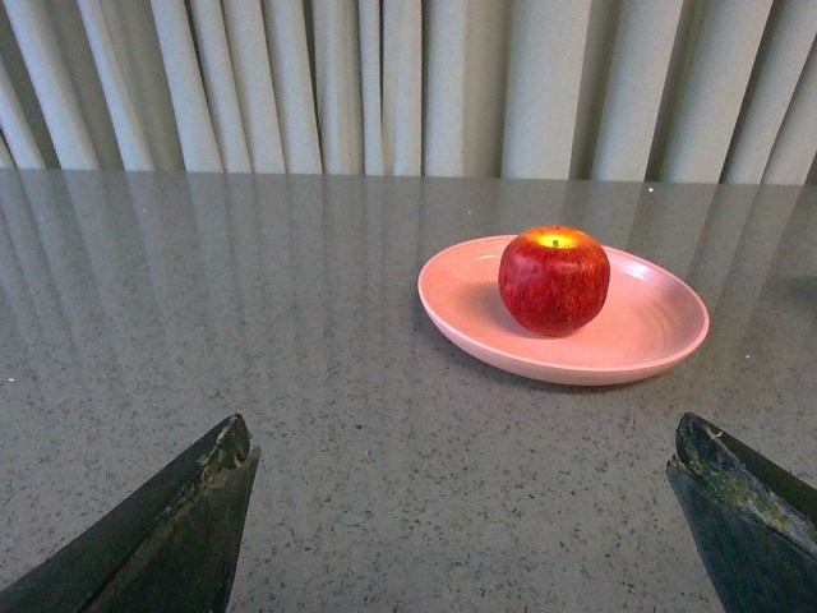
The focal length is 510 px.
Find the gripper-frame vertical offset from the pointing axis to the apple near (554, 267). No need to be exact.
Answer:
In the gripper's frame, the vertical correction needed to align with the apple near (554, 267) is 0.06 m down.
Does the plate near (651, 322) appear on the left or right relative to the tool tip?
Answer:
I'm going with right.
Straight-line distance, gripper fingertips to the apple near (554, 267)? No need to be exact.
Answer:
0.23 m, roughly.
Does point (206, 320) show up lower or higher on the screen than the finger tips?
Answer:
Point (206, 320) is higher in the shot.
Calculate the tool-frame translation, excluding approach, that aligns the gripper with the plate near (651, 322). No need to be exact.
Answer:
Move 0.16 m to the right and 0.11 m down.
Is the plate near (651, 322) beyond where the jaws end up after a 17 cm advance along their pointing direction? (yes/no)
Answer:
Yes.
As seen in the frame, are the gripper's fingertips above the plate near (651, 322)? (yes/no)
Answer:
No.
